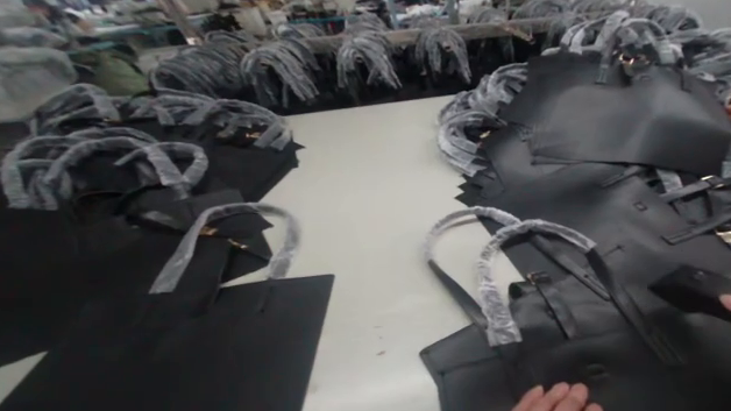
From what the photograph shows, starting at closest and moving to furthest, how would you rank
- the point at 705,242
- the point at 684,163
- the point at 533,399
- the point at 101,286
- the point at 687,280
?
the point at 687,280
the point at 533,399
the point at 705,242
the point at 684,163
the point at 101,286

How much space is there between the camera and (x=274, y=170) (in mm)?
925

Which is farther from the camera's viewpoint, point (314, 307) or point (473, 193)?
point (473, 193)

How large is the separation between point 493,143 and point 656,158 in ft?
1.030

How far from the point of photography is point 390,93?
4.546 feet

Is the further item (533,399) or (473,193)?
(473,193)

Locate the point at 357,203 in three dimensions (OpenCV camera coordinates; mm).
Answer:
(-10, -4, 744)

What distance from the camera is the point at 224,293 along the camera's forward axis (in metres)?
0.612

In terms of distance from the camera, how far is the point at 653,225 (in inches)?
17.71

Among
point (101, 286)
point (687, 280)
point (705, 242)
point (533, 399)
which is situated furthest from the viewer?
point (101, 286)

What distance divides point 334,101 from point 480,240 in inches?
42.12

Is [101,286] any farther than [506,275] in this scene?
Yes

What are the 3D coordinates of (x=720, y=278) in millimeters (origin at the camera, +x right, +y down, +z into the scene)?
(325, 95, 265)

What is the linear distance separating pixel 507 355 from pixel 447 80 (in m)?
1.424

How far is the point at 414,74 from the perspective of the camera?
1.543 metres

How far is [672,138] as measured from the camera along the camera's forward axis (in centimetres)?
49.5

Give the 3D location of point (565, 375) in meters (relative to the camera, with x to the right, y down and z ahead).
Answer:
(0.201, 0.235, 0.345)

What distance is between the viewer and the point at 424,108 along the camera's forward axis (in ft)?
4.329

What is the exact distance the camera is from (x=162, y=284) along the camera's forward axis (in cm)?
65.6

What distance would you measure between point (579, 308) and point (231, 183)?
29.50 inches

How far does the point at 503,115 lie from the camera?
717 millimetres

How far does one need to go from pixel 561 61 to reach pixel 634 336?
715mm

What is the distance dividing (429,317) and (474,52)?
177.5 centimetres
